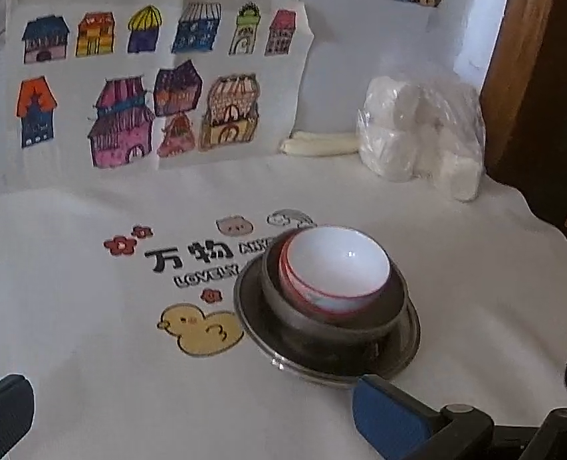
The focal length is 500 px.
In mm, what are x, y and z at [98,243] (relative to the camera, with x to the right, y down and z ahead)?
(-184, 12, 470)

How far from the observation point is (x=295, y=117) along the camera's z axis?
2.256 ft

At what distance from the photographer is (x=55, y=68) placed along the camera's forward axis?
1.491 feet

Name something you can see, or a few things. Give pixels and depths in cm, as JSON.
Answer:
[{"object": "metal plate", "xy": [328, 368], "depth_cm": 36.8}, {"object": "white cloth", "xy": [88, 401], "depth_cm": 32.8}, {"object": "dark metal bowl", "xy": [331, 314], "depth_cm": 37.8}]

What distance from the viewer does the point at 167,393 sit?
35.2 centimetres

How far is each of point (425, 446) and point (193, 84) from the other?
1.787ft

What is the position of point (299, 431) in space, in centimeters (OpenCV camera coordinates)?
(1.6, 15.0, 35.2)

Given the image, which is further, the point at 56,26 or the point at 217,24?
the point at 217,24

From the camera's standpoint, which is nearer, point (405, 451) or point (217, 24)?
point (405, 451)

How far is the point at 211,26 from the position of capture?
1.748 ft

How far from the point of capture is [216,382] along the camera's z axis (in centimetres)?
37.0

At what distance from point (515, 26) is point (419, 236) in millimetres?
414

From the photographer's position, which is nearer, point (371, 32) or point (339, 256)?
point (339, 256)

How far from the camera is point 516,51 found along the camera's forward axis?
71.5 centimetres

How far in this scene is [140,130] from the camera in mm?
561

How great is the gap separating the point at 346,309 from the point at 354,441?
10.3 centimetres

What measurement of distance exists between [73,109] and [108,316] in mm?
242

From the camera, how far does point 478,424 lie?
9.1 centimetres
